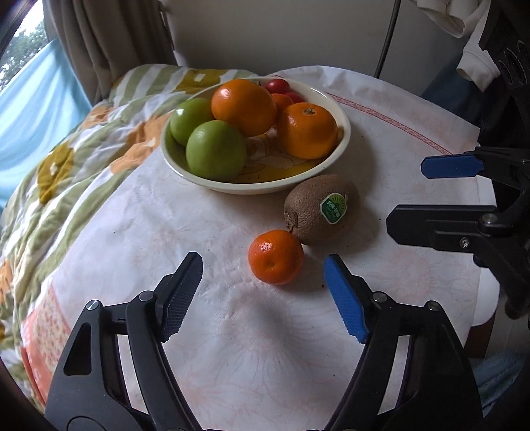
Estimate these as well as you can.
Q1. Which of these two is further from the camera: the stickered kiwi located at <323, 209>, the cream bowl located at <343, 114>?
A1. cream bowl

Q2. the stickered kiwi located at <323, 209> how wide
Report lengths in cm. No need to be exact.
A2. 4

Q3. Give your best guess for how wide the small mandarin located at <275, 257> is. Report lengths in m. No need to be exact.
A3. 0.04

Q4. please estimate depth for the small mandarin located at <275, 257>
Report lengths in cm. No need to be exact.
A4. 12

